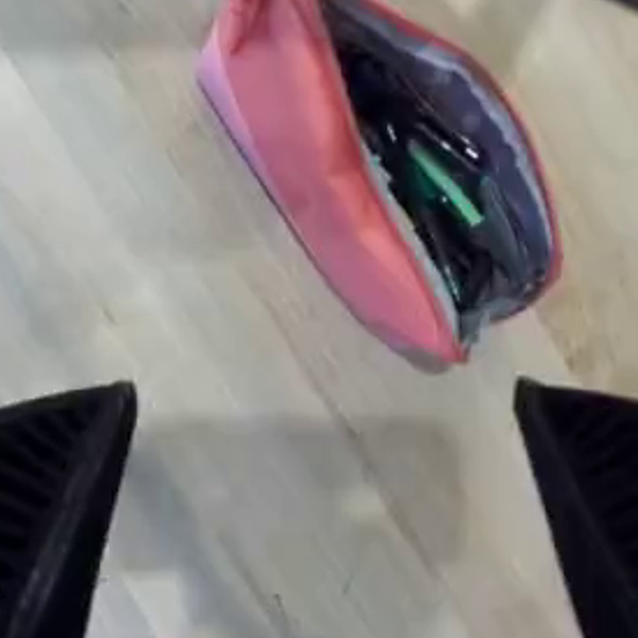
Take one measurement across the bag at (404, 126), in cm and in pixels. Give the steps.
Physical size ≈ 12.3 cm
Opposite edges: (285, 216), (480, 70)
Apparent size = √((480 - 285)² + (216 - 70)²) = 244 px
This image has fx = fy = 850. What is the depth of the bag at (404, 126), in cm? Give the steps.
Depth = focal length × physical size / apparent size = 850 × 12.3 / 244 = 42.8 cm
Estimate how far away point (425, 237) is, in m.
0.462
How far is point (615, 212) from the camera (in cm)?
51.4
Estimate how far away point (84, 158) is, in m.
0.469
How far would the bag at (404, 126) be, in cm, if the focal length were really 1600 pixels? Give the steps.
Depth = focal length × physical size / apparent size = 1600 × 12.3 / 244 = 80.7 cm
